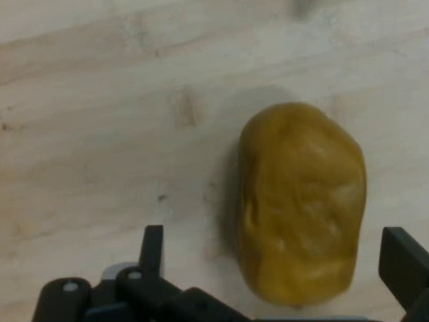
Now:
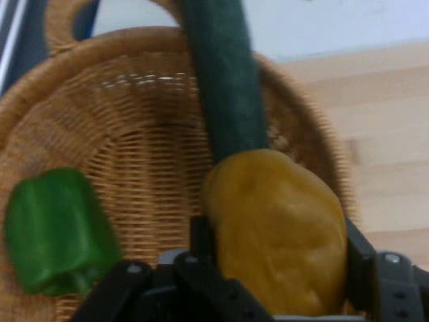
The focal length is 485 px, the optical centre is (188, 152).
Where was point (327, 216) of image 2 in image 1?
moved
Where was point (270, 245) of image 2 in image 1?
moved
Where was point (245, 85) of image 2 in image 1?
out of view
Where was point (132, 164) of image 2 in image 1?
out of view
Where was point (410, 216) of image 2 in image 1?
out of view
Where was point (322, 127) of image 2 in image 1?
out of view
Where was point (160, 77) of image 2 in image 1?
out of view
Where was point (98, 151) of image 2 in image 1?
out of view
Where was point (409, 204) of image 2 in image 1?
out of view
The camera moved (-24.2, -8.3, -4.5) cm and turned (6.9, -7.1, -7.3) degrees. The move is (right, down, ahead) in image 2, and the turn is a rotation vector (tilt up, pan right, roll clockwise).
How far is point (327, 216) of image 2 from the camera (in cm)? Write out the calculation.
In image 1: it moved, so can't triangulate
Estimated depth: about 15.5 cm
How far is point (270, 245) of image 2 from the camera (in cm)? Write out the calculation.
In image 1: it moved, so can't triangulate
Estimated depth: about 15.0 cm
